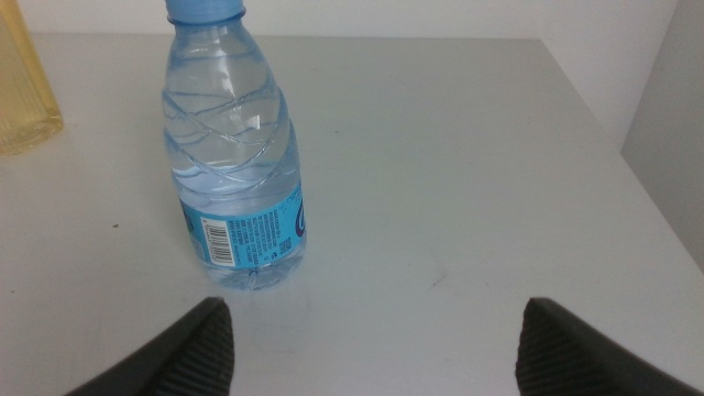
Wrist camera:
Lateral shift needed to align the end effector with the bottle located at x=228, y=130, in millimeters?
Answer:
Left by 62 mm
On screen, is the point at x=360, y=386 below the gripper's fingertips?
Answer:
Yes
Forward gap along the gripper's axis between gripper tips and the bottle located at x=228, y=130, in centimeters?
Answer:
11.8 cm
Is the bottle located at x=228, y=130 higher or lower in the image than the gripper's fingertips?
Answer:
Higher
